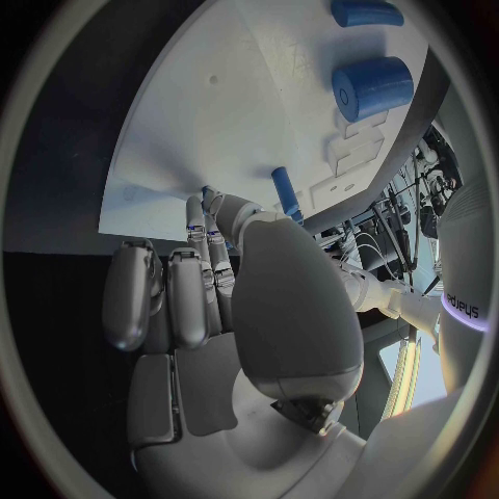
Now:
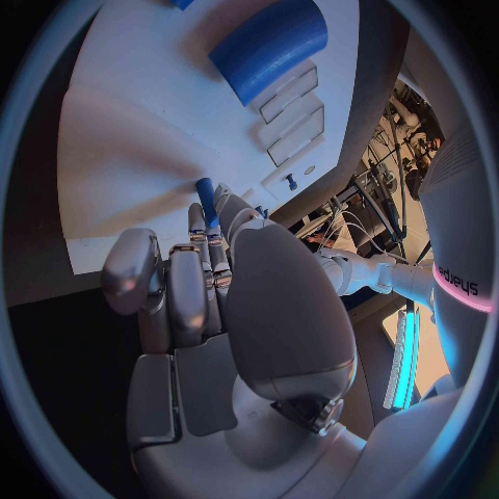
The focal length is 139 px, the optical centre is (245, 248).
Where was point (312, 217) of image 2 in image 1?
[325, 235]
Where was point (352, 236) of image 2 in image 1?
[362, 260]
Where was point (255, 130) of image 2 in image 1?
[329, 140]
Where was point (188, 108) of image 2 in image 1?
[299, 98]
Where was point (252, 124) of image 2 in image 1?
[330, 134]
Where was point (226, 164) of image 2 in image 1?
[297, 161]
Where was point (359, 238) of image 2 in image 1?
[371, 262]
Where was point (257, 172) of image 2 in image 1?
[313, 176]
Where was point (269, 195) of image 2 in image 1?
[310, 202]
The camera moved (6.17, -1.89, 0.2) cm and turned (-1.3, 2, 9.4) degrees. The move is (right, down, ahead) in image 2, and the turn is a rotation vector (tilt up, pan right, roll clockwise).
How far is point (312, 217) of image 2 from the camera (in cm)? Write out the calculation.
Same point in image 1: (325, 235)
Lens distortion: too large to triangulate
Depth: about 155.6 cm
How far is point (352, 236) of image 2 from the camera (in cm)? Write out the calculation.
Same point in image 1: (362, 260)
Lens distortion: too large to triangulate
Depth: about 119.6 cm
